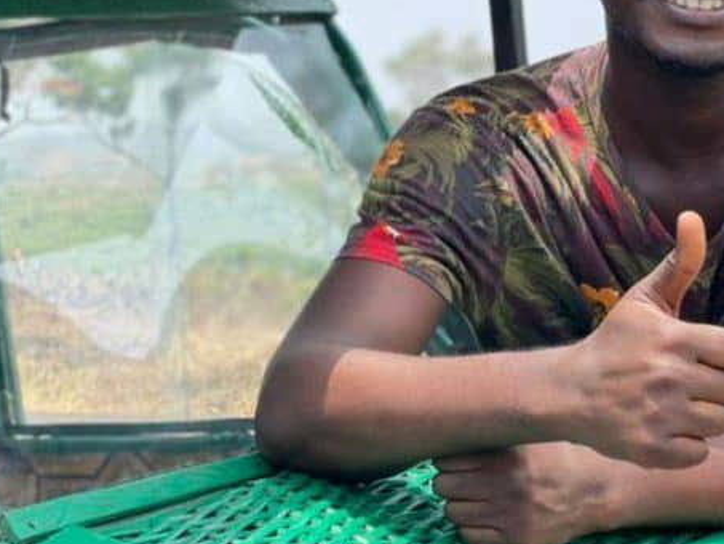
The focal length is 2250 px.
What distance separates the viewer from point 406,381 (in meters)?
2.38

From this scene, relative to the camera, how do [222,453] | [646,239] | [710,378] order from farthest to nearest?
1. [222,453]
2. [646,239]
3. [710,378]

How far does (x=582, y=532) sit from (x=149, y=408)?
1303 millimetres

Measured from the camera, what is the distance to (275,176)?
363cm

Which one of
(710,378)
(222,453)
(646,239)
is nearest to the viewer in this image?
(710,378)

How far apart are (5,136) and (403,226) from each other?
3.53 ft

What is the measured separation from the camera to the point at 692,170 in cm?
264

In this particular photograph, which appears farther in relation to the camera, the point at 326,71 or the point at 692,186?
the point at 326,71

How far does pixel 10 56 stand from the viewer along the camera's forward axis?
336 centimetres

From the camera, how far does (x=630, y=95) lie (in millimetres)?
2666

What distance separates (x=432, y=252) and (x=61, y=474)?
108 cm

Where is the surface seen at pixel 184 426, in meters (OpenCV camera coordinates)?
(-0.27, 0.24, 3.46)

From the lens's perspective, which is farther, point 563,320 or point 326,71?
point 326,71

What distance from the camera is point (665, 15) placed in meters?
2.56

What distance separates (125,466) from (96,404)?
120 millimetres

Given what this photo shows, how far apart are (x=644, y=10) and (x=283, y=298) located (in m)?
1.18

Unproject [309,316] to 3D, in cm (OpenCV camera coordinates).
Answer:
(-6, 5, 257)

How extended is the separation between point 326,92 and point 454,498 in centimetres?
141

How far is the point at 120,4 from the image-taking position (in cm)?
340

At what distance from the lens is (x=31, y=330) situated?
341 cm

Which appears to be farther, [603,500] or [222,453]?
[222,453]

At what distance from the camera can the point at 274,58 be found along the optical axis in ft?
11.7

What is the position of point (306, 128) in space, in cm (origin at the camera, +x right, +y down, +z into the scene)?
(-9, -23, 361)
